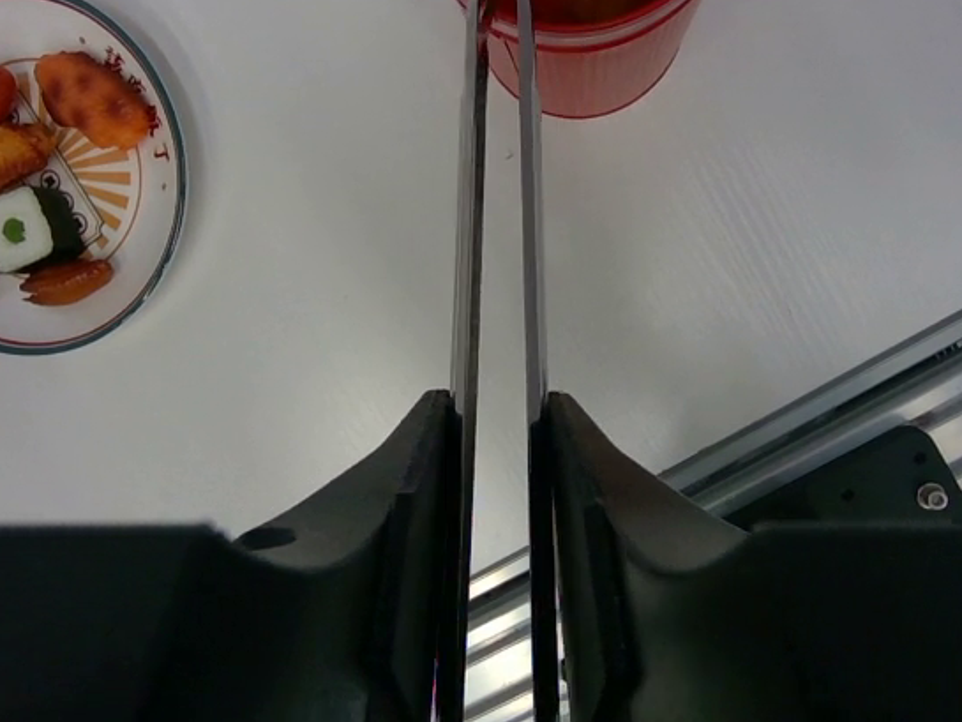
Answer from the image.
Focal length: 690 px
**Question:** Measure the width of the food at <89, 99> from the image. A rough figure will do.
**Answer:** approx. 36 millimeters

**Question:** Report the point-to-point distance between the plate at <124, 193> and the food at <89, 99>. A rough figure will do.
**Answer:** approx. 52 millimeters

